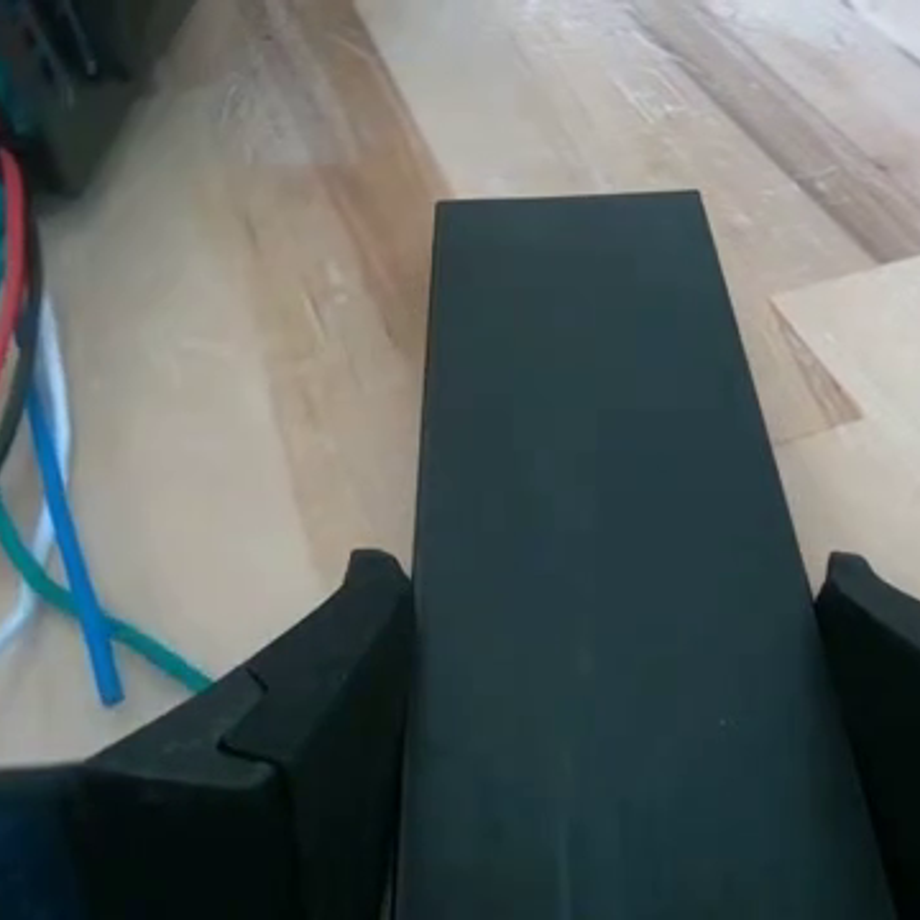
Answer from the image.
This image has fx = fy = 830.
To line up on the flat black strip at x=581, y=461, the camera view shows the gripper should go up.
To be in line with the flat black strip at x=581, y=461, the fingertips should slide 0.7 centimeters left.
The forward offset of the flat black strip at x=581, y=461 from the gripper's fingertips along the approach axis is 0.5 centimeters.
